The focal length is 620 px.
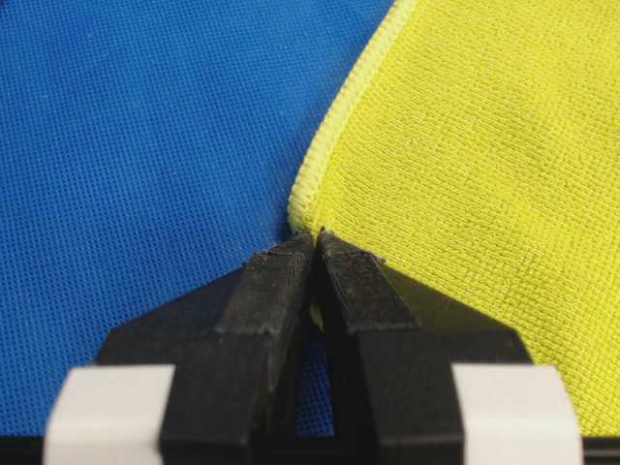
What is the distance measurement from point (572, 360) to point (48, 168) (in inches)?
5.69

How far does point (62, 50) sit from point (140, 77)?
2.4cm

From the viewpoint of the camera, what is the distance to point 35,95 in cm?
16.8

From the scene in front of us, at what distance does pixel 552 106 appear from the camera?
16.7cm

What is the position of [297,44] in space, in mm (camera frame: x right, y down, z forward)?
(0, -53, 178)

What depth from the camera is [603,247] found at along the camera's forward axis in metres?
0.167

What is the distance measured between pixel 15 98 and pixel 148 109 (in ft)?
0.120

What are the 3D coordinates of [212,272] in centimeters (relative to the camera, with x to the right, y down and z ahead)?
(-2.1, 1.1, 15.1)

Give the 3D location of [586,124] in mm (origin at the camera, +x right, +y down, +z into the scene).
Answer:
(77, -28, 165)

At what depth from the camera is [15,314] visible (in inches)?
5.78

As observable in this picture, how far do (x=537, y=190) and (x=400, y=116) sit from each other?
0.043 metres

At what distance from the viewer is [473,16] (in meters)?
0.178

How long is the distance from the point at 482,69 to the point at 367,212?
54 mm

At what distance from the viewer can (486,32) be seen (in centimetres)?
17.6

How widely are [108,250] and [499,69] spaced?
11.9cm

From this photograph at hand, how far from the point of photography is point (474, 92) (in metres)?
0.180

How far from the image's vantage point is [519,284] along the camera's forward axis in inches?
6.45

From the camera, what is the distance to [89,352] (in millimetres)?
149
